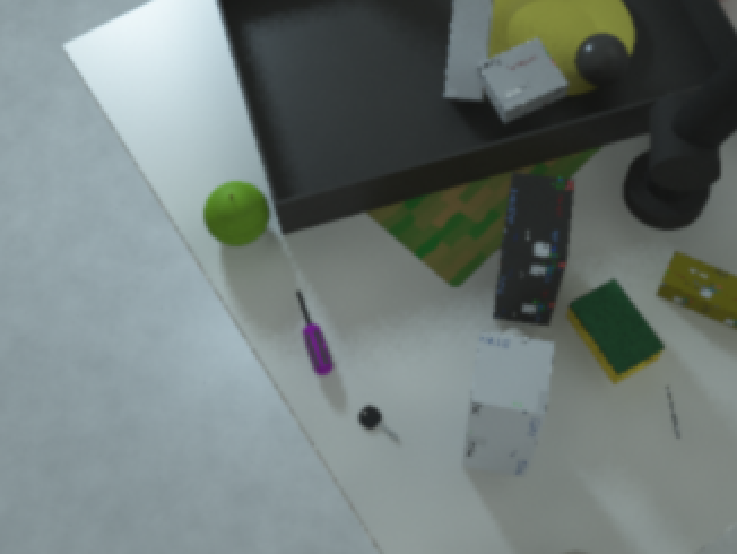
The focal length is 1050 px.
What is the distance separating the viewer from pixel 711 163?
1.10 meters

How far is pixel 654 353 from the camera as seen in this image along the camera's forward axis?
1.14 metres

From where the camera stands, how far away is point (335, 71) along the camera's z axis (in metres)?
1.35

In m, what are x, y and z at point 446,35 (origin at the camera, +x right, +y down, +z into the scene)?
(0.102, -0.318, 1.366)

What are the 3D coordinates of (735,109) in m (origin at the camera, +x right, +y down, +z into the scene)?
(0.366, -0.166, 1.032)

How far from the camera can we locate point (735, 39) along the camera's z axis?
49.65 inches

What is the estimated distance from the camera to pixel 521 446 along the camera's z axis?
102.7 centimetres

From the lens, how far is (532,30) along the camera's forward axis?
135.8 cm

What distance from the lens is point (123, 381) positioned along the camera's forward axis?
2.15 metres

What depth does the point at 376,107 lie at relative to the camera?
4.340 feet

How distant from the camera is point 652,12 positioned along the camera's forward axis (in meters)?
1.37
